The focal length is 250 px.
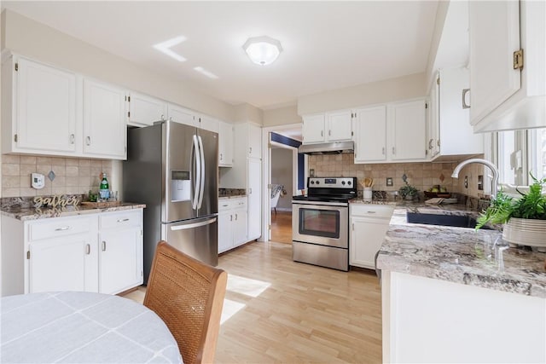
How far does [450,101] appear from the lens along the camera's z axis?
212cm

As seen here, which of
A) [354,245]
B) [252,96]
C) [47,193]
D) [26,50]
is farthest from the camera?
[252,96]

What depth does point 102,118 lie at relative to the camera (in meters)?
2.41

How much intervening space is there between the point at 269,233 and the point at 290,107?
2193mm

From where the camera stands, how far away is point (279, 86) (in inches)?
130

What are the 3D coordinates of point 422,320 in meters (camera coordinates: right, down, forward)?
(0.47, 0.43, 0.79)

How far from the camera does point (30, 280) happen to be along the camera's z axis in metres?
1.77

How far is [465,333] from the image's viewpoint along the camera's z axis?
742 mm

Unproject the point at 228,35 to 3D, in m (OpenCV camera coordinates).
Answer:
(-0.38, -1.25, 2.16)

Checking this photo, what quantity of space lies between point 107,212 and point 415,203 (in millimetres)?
3050

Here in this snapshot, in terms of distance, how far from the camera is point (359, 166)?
356 cm

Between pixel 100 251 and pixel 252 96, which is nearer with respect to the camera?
pixel 100 251

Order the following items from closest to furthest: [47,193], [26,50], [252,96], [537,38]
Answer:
1. [537,38]
2. [26,50]
3. [47,193]
4. [252,96]

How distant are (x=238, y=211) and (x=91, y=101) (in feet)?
7.36

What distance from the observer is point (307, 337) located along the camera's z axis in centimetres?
176

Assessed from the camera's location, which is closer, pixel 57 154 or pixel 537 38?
pixel 537 38

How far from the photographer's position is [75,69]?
2199 millimetres

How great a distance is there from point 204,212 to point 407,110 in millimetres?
2661

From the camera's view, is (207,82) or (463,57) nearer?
(463,57)

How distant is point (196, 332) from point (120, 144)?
243 centimetres

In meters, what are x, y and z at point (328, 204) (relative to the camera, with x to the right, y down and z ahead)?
(0.67, 0.27, 3.07)

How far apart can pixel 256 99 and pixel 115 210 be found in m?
2.45

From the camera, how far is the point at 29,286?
1.76 meters
